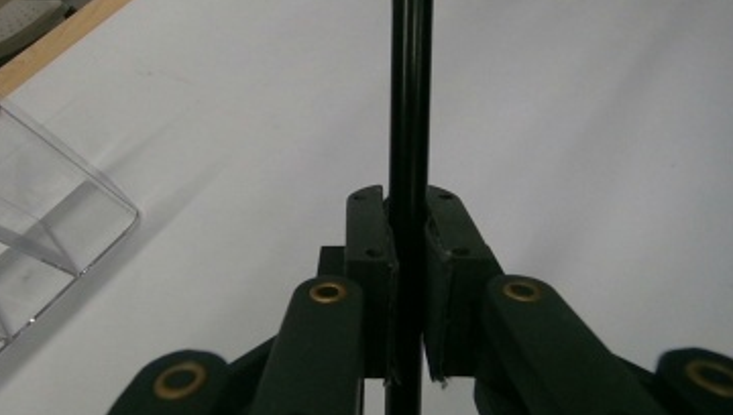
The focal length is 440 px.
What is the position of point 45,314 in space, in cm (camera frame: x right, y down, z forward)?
(-16.1, 5.4, 21.7)

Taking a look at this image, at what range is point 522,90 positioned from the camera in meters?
0.220

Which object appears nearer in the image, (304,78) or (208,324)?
(208,324)

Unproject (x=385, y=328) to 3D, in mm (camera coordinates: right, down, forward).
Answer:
(3, 21, 76)

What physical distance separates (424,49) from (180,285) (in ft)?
0.577

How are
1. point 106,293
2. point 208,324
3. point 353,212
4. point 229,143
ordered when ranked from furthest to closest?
point 229,143 > point 106,293 > point 208,324 > point 353,212

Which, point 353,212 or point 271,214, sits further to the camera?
point 271,214

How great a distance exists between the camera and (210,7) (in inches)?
12.65

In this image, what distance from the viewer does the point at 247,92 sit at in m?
0.265

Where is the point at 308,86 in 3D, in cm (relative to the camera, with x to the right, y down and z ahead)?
(-3.4, -7.1, 25.6)

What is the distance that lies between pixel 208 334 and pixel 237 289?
0.022m

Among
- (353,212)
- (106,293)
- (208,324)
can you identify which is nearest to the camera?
(353,212)

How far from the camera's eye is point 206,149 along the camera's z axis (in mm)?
248

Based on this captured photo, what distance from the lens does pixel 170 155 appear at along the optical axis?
0.253 m

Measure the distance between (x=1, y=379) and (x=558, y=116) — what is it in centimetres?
29.0

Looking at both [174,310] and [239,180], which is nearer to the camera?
[174,310]

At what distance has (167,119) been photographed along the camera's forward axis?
0.270 m

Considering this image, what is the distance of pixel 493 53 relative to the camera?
0.235 metres

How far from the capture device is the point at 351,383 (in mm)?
52

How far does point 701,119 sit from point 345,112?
163 mm

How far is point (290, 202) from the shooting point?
217 millimetres

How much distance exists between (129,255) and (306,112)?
12.0 centimetres
